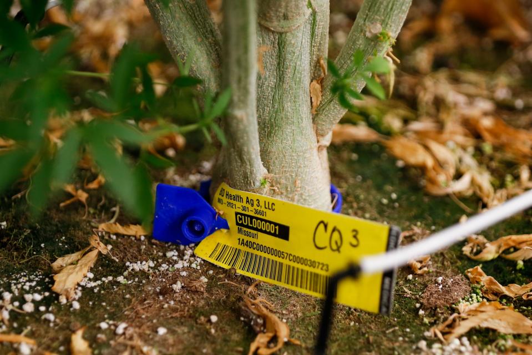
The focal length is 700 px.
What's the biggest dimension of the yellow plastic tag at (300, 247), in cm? 7.5
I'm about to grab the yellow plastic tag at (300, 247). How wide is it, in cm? 3.2
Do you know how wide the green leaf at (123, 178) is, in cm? 1.2
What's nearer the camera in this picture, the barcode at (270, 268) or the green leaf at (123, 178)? green leaf
